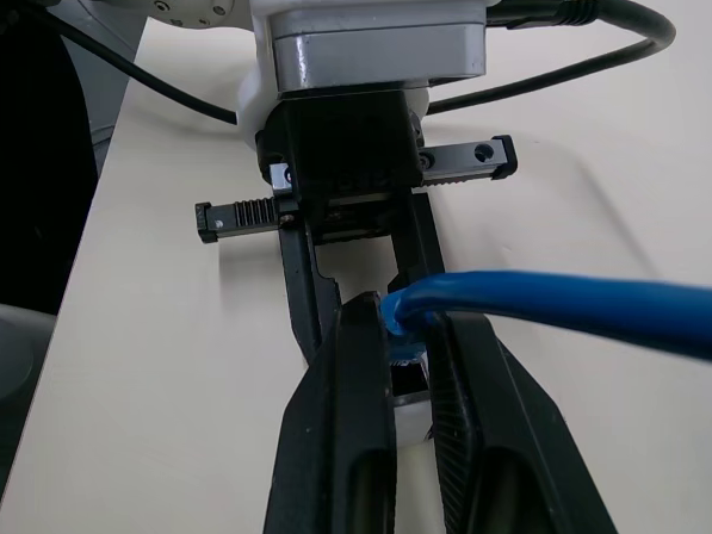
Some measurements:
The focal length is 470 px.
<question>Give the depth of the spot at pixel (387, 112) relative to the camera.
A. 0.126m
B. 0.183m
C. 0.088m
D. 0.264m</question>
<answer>A. 0.126m</answer>
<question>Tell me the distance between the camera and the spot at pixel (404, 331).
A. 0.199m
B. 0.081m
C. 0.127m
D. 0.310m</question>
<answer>B. 0.081m</answer>
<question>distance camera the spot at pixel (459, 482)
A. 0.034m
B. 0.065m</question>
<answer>B. 0.065m</answer>
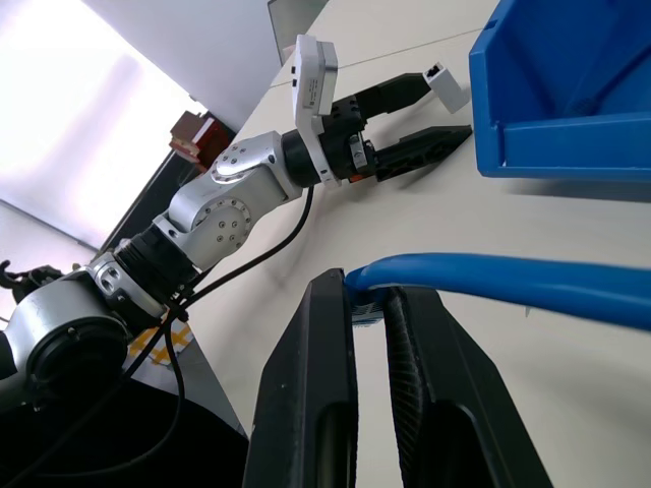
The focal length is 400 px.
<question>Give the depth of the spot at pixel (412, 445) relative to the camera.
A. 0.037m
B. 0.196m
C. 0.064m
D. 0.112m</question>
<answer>C. 0.064m</answer>
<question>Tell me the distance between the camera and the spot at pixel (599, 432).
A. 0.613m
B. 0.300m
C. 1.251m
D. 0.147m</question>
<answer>D. 0.147m</answer>
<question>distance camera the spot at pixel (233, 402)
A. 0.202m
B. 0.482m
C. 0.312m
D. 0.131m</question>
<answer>C. 0.312m</answer>
